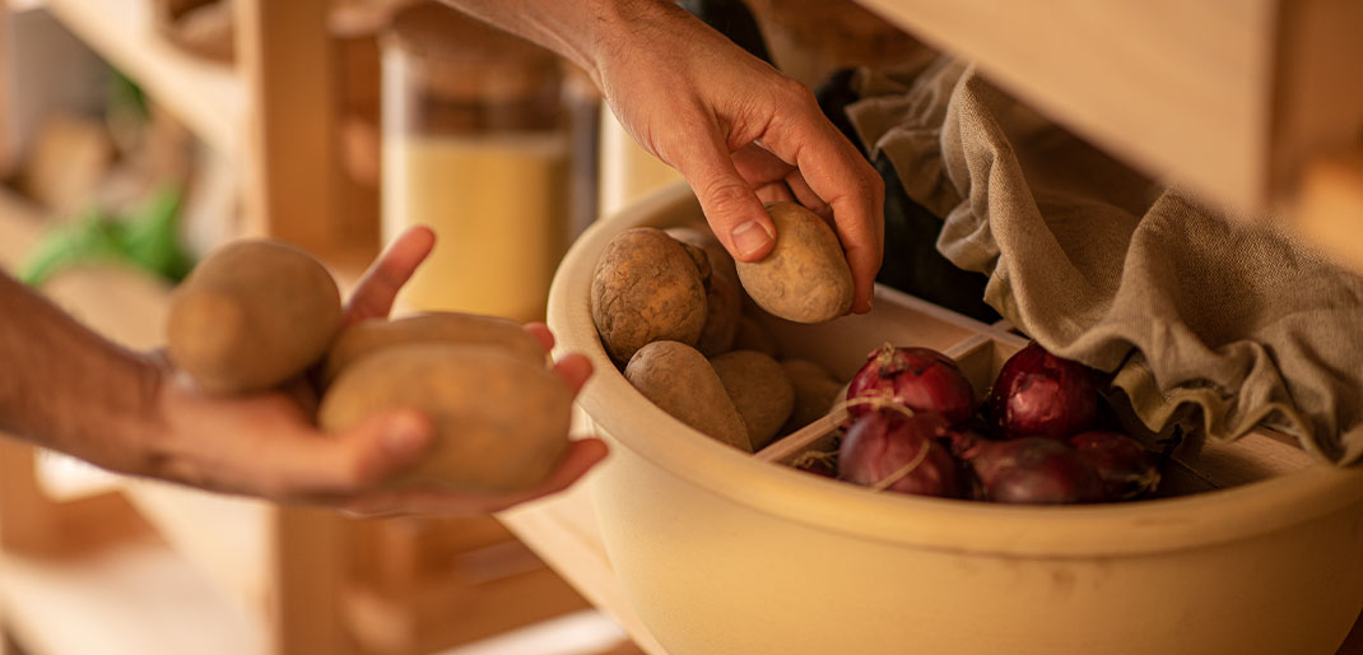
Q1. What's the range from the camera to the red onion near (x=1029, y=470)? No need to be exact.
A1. 33 inches.

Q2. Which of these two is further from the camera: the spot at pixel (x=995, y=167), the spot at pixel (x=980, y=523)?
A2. The spot at pixel (x=995, y=167).

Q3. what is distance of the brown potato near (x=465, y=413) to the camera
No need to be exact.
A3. 31 inches.

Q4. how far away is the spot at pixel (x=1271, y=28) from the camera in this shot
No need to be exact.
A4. 24 inches.

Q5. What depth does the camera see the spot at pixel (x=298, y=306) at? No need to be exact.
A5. 32 inches.

